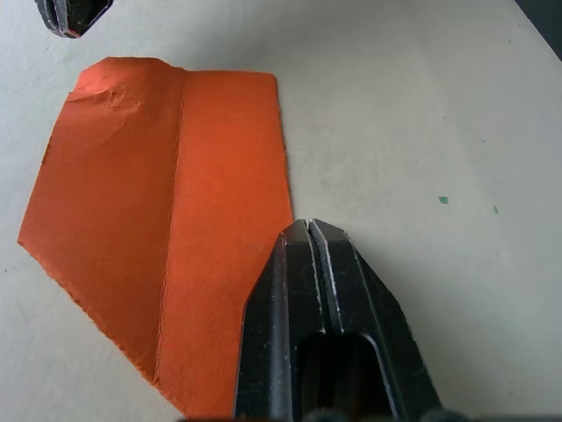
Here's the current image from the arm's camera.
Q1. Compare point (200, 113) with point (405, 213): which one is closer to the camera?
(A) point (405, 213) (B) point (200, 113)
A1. A

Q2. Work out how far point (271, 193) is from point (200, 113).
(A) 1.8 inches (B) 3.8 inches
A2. A

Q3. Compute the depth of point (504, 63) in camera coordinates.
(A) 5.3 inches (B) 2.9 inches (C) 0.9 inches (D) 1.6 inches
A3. A

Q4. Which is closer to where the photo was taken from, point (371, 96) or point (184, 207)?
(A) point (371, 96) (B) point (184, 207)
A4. B

